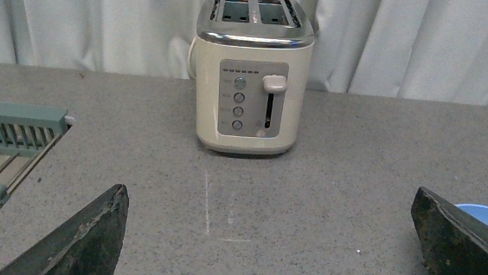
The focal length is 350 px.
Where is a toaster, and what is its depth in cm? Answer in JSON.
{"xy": [254, 39], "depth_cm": 41.0}
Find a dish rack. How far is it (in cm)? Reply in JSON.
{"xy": [4, 137], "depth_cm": 60.8}
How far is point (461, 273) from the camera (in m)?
0.079
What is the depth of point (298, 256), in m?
0.371
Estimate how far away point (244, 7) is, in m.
0.549
